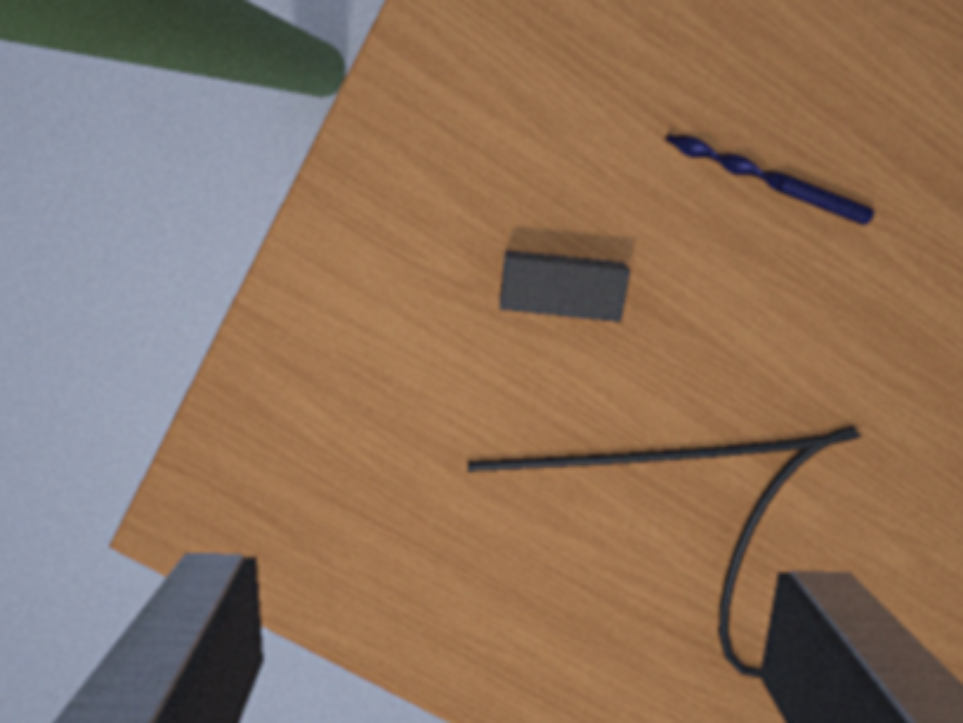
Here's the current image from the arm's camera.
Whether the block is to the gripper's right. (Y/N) Y
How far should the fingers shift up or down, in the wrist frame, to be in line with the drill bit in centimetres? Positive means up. 6.0
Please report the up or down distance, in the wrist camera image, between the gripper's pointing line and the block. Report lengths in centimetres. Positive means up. 1.1
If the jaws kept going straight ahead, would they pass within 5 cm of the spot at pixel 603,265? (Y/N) N
